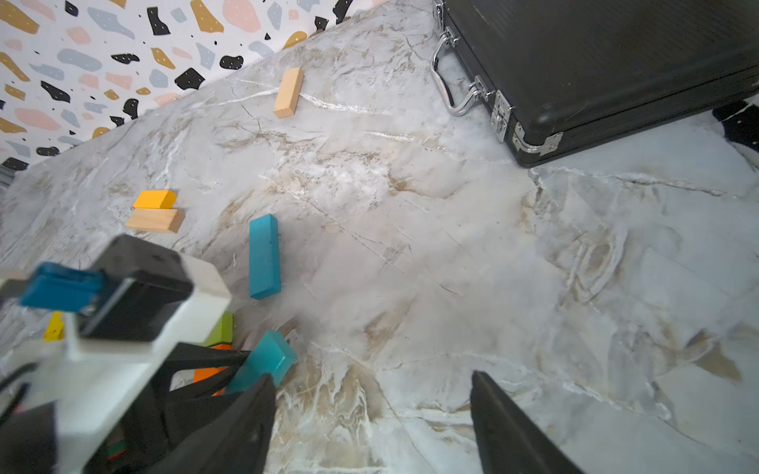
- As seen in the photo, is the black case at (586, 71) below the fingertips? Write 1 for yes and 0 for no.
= 0
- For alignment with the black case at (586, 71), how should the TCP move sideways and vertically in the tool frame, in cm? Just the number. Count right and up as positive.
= [16.7, 10.2]
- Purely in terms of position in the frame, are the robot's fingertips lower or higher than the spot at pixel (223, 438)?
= higher
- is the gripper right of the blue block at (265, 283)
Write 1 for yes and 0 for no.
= 1
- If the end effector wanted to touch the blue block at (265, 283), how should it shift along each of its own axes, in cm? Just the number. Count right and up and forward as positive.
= [-11.5, -7.8, 16.3]
